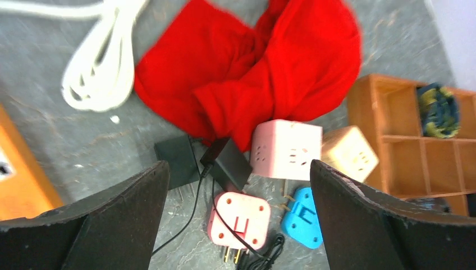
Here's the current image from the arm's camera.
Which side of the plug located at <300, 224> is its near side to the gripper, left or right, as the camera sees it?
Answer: Left
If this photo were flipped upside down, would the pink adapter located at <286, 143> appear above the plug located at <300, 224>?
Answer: No
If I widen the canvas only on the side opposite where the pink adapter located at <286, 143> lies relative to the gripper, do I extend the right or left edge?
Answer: Left
